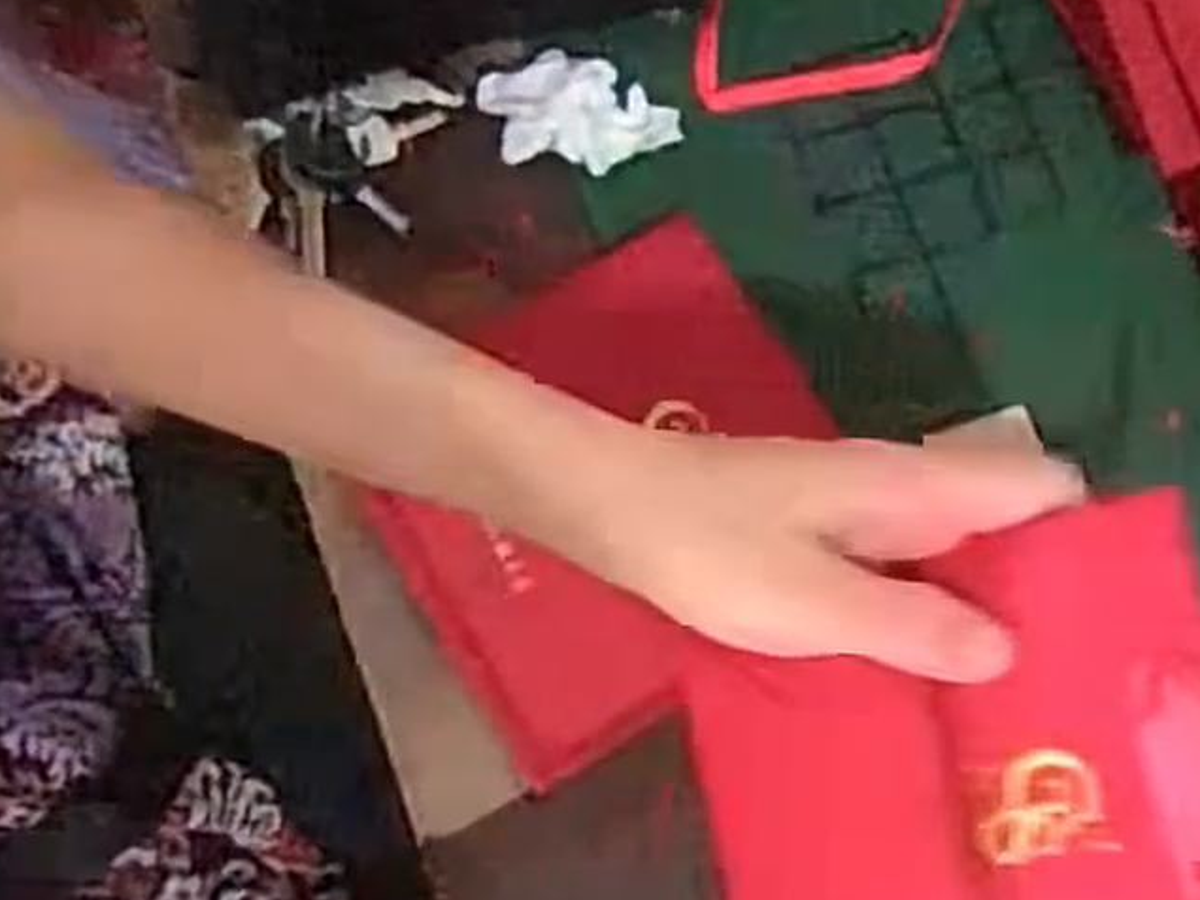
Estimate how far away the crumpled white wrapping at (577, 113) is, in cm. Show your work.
Opposite edges: (473, 99), (683, 128)
Physical size: about 7.8 cm
Size in pixels = sqrt((683 - 473)^2 + (128 - 99)^2) = 212 px
Focal length: about 1510 px
Distance = focal length * physical size / size in pixels = 1510 * 7.8 / 212 = 55.6 cm
